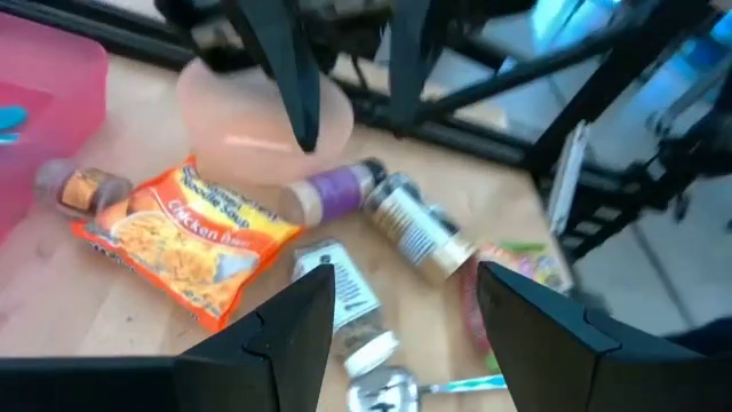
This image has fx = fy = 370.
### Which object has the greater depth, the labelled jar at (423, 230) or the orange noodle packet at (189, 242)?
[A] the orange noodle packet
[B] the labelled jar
[B] the labelled jar

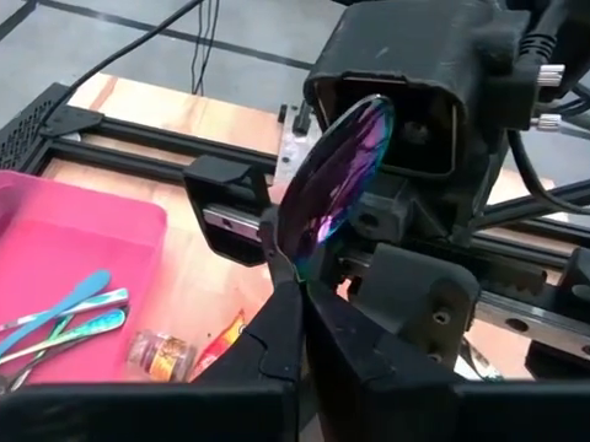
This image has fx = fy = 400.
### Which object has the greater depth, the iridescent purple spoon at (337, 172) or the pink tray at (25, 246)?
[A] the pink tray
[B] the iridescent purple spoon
[A] the pink tray

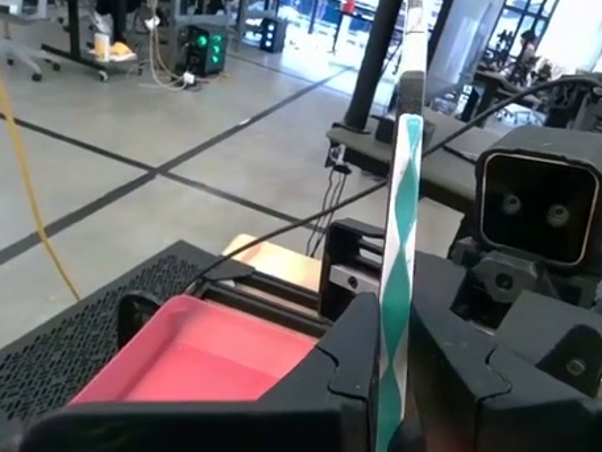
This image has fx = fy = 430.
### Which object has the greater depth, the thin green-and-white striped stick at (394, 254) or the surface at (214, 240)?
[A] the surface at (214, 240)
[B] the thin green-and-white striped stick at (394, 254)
[A] the surface at (214, 240)

